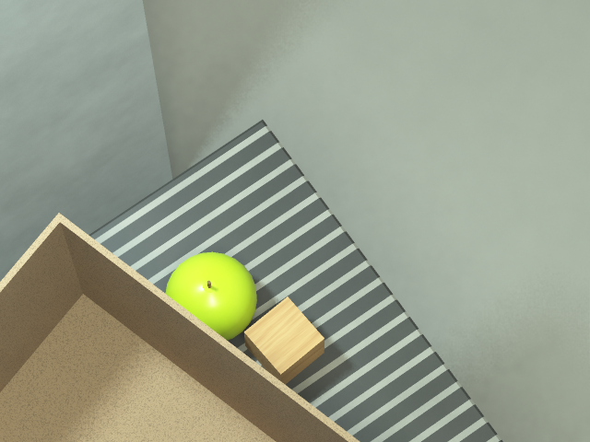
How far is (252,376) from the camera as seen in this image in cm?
156.3

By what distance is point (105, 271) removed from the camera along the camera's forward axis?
1604 millimetres

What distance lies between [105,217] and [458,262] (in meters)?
0.339

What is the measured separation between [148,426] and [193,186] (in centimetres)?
17.4

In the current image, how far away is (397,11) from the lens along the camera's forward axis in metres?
2.483

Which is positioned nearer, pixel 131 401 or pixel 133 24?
pixel 131 401

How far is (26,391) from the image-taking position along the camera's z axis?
67.32 inches

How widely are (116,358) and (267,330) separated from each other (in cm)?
11.0

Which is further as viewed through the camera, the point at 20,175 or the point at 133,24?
the point at 20,175

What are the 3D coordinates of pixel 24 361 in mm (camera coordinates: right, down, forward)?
(-184, 96, 1712)

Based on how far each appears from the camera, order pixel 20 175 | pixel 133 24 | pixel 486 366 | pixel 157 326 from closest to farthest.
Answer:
pixel 157 326 < pixel 133 24 < pixel 20 175 < pixel 486 366

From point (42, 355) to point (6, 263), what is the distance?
1.965 ft

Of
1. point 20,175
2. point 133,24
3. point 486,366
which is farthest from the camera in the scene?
point 486,366

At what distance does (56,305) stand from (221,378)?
13.2cm

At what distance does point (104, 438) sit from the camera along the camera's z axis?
66.93 inches

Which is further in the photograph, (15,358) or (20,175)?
(20,175)

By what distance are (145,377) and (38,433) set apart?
8.2 cm

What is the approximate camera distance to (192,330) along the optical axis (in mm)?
1571

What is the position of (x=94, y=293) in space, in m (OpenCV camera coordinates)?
(-0.135, 0.049, 1.698)

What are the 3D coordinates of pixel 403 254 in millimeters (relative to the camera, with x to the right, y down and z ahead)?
(104, 32, 2409)

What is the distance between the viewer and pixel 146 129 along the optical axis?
223.3 centimetres

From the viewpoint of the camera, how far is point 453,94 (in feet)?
8.061

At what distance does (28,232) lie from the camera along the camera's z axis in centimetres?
227.0
